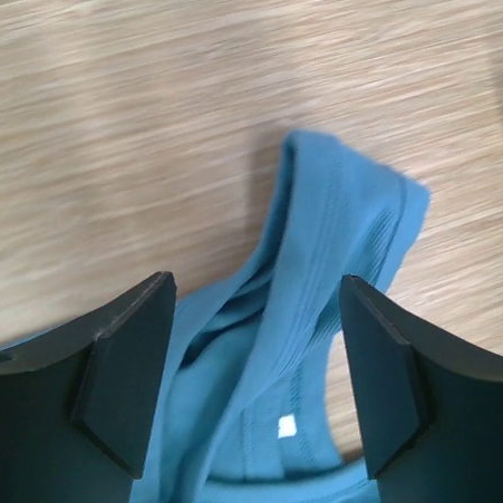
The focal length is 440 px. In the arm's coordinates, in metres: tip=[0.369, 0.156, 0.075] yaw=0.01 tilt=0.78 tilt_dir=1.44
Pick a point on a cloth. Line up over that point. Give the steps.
Cloth: pixel (242, 433)
Going straight down, the gripper lands at: (241, 263)
Gap right in the picture ≈ 0.002 m
Gap up in the picture ≈ -0.090 m
Picture right, in the arm's axes = (cos(yaw), sin(yaw)) = (cos(0.01), sin(0.01)) = (1.000, 0.010)
Picture up, in the arm's axes = (-sin(yaw), cos(yaw)) = (-0.010, 1.000)
Move = gap right * picture right + gap up * picture up = 0.002 * (1.000, 0.010) + (-0.090) * (-0.010, 1.000) = (0.003, -0.090) m
Goal = tip + move = (0.369, 0.156) + (0.003, -0.090) = (0.372, 0.066) m
Distance to move = sqrt(0.003^2 + (-0.090)^2) = 0.090 m
Lined up before moving (within 0.02 m)? 0.090 >= 0.02, so no
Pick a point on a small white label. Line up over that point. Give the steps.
Small white label: pixel (287, 424)
Going straight down, the gripper lands at: (241, 263)
Gap right in the picture ≈ 0.025 m
Gap up in the picture ≈ -0.088 m
Picture right, in the arm's axes = (cos(yaw), sin(yaw)) = (cos(0.01), sin(0.01)) = (1.000, 0.010)
Picture up, in the arm's axes = (-sin(yaw), cos(yaw)) = (-0.010, 1.000)
Move = gap right * picture right + gap up * picture up = 0.025 * (1.000, 0.010) + (-0.088) * (-0.010, 1.000) = (0.026, -0.088) m
Goal = tip + move = (0.369, 0.156) + (0.026, -0.088) = (0.395, 0.068) m
Distance to move = sqrt(0.026^2 + (-0.088)^2) = 0.092 m
Lined up before moving (within 0.02 m)? 0.092 >= 0.02, so no
